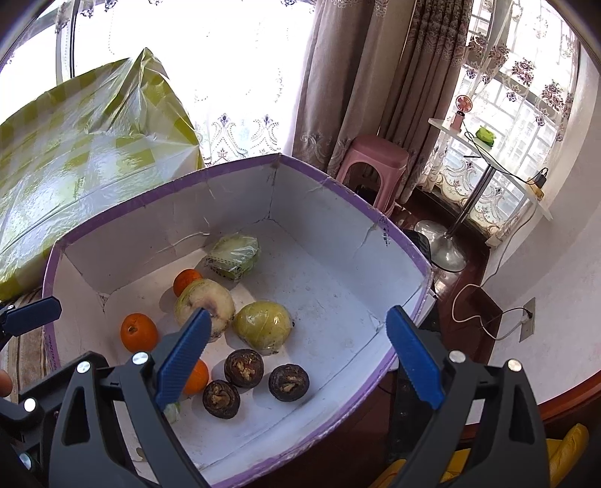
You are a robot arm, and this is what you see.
Q: Work out how far the small white side table near <484, 150> is from the camera's viewpoint. Answer in cm. Number only.
A: 69.9
Q: How far does the camera sit from the pink stool near <376, 161> (cm)? Number only.
A: 98.4
Q: Estimate depth: the spot at <295, 168>. Answer in cm. Number only.
A: 28.7
Q: Find the real distance, not the image one, between the spot at <394, 131> and the small white side table near <484, 150>. Answer in cm. Number only.
A: 65.8
Q: Estimate the camera's range to the spot at <394, 131>. Answer in cm. Number only.
A: 124.5
Q: Is the spot at <437, 74> out past 40 cm from the camera?
A: Yes
Q: Next: the spot at <274, 364> or the spot at <353, 185>, which is closer to the camera?
A: spot at <274, 364>
